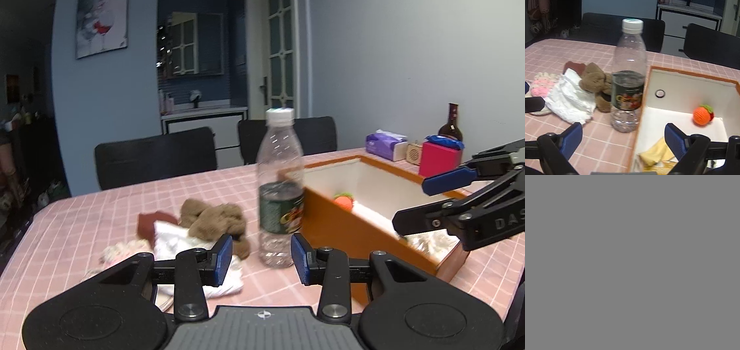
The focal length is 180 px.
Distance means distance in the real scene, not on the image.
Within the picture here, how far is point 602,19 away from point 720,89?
0.630 metres

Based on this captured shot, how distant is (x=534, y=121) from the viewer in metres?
0.357

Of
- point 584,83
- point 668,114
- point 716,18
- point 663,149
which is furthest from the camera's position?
point 716,18

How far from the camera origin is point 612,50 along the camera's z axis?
0.724m

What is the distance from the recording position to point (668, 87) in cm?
40.0

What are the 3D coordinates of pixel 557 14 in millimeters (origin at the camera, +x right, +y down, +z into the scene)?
(-1272, -1233, 2693)

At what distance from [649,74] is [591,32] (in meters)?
0.550

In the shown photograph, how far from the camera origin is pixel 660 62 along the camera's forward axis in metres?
0.659

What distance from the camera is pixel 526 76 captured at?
0.511m

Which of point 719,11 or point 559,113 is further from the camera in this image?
point 719,11

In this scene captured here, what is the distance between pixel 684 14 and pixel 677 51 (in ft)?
1.489

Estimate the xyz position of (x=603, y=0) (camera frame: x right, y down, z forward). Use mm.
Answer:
(-324, -993, 1873)

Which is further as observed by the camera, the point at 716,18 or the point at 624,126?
the point at 716,18

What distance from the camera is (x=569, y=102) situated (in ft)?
1.239

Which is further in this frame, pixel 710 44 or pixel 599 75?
pixel 710 44

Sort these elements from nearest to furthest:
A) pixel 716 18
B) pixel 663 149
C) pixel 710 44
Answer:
pixel 663 149, pixel 710 44, pixel 716 18

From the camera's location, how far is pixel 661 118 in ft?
1.334

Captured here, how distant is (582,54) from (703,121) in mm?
510

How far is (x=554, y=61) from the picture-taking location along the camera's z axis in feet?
2.019

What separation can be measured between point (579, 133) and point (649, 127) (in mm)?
258

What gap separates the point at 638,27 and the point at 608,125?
21.4cm

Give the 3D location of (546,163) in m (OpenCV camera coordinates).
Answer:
(-0.039, 0.035, 0.071)

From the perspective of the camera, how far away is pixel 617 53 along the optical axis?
0.294 meters
